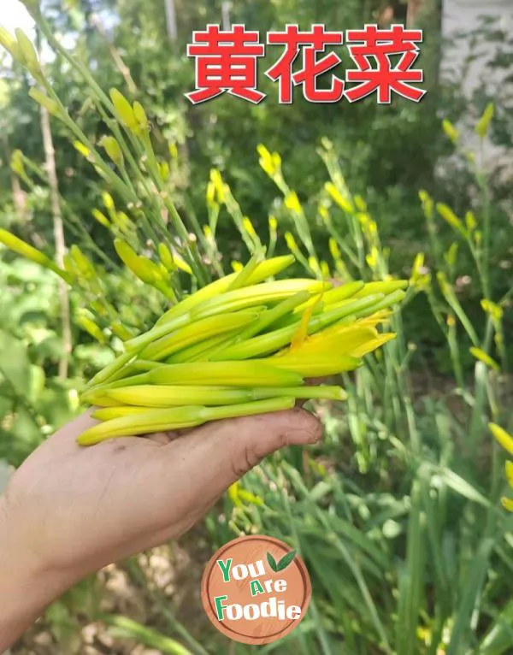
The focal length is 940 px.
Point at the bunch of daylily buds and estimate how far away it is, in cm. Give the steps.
Position in the image: (239, 351)
Edge pixels: (88, 402), (403, 292)
Span in the image = sqrt((403 - 88)^2 + (402 - 292)^2) = 334 px
Real span ≈ 17.0 cm
Distance = focal length * real span / span in the image = 940 * 17.0 / 334 = 47.8 cm
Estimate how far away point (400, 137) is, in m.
0.70
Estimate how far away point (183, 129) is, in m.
0.68
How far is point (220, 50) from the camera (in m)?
0.57
